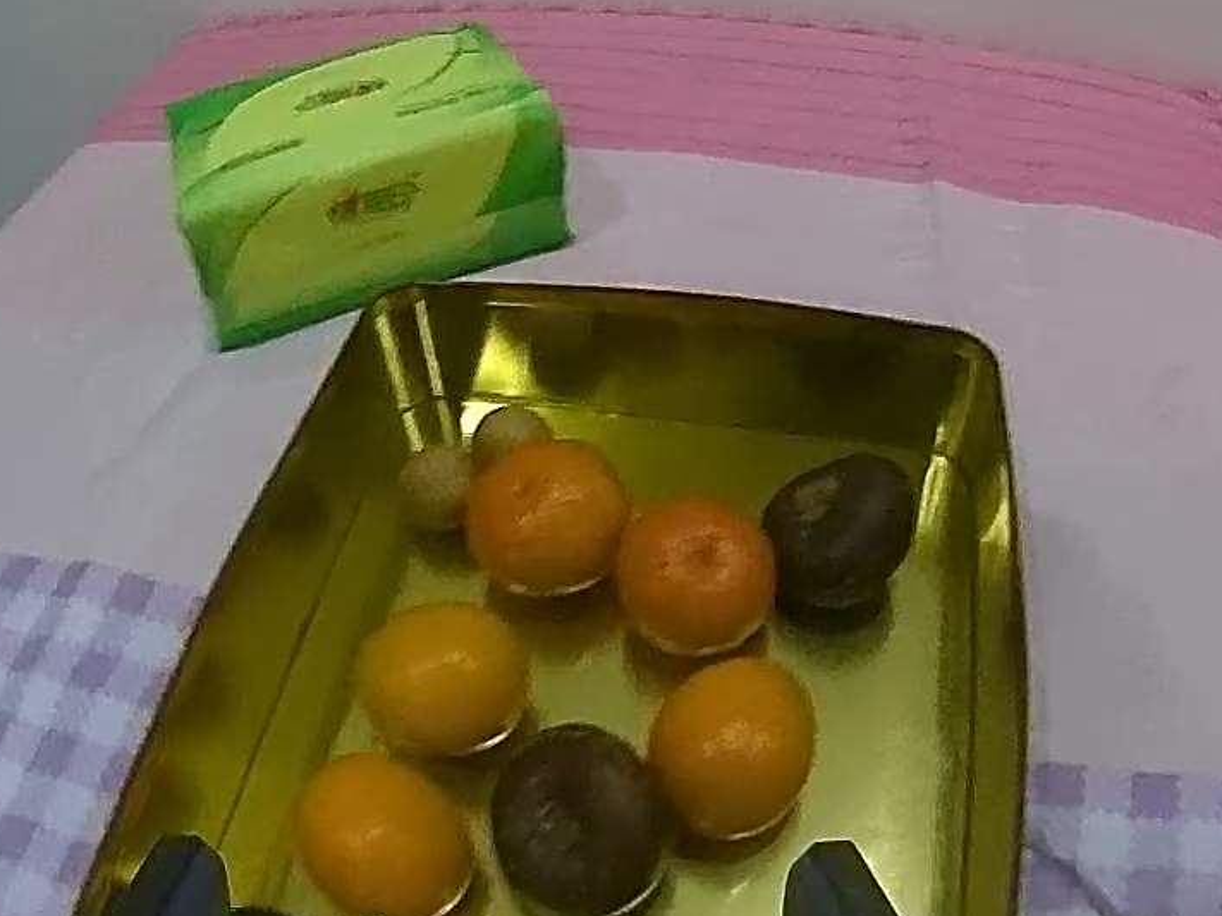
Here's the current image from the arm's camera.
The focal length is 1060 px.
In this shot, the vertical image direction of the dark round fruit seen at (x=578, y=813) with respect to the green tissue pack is down.
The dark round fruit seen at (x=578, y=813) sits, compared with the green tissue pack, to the right in the photo.
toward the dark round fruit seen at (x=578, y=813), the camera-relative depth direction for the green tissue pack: closer
